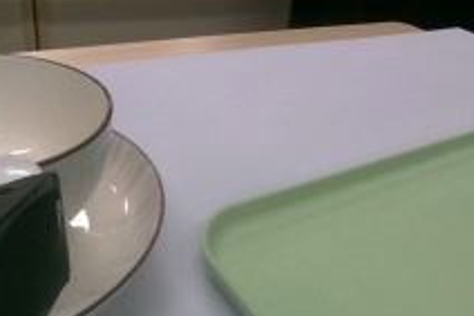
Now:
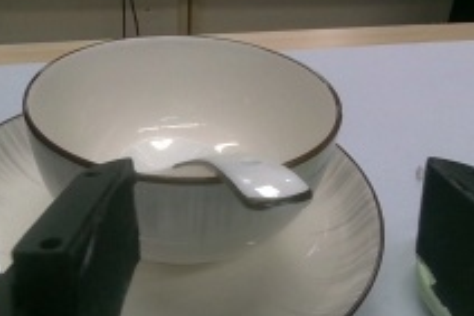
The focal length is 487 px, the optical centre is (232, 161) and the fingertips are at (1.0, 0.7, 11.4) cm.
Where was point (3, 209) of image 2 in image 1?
out of view
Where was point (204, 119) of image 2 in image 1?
[0, 131]
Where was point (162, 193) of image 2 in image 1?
out of view
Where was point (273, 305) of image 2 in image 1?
[70, 290]
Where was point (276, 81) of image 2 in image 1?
[64, 89]
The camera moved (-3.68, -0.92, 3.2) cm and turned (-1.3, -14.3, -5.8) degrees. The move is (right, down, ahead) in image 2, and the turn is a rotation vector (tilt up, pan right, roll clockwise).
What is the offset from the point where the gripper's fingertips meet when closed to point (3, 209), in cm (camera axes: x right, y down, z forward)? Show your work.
In image 1: out of view, so can't triangulate
Estimated depth ≈ 20.8 cm
Right of the camera = (x - centre x) * depth / focal length = (3 - 232) * 20.8 / 487 = -9.8 cm
Down from the camera = (y - centre y) * depth / focal length = (209 - 161) * 20.8 / 487 = 2.1 cm
From the fingertips = (right, down, depth) - fingertips = (-9.8, 2.1, 20.8) - (1.0, 0.7, 11.4) = (-10.8, 1.4, 9.4) cm
Between the fingers? no
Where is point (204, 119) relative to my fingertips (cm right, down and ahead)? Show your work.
In image 1: (0, 131)
Lens distortion: small
Without the rotation = (0, 131) rotated by (1.3, 14.3, 5.8) degrees = (140, 107)
Shift in x = 140 - 204 = -64 px
Pixels from centre = 140 - 232 = -92 px
Depth = (focal length * move right - pixels from centre * move ahead) / shift = (487 * (-3.68) - (-92) * 3.2) / (-64) = (-1792.16 - (-294.4)) / (-64) = -1497.76 / (-64) = 23.4 cm
Right of the camera = (x - centre x) * depth / focal length = (204 - 232) * 23.4 / 487 = -1.3 cm
Down from the camera = (y - centre y) * depth / focal length = (119 - 161) * 23.4 / 487 = -2.0 cm
From the fingertips = (right, down, depth) - fingertips = (-1.3, -2.0, 23.4) - (1.0, 0.7, 11.4) = (-2.3, -2.7, 12.0) cm
Between the fingers? no
